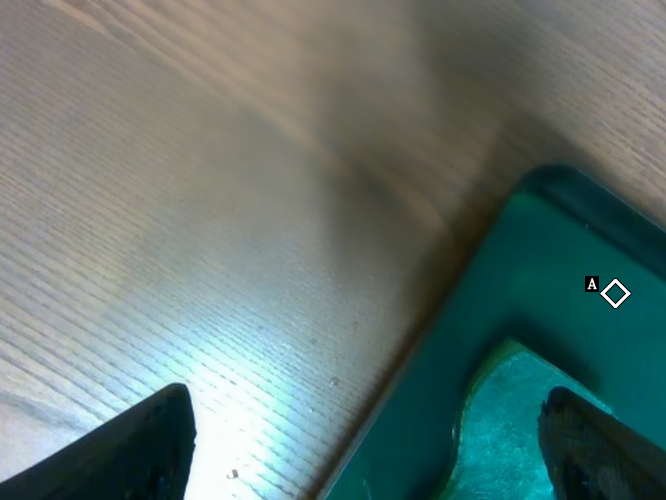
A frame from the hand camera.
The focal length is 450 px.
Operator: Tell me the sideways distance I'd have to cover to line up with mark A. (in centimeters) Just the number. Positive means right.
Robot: 14.4
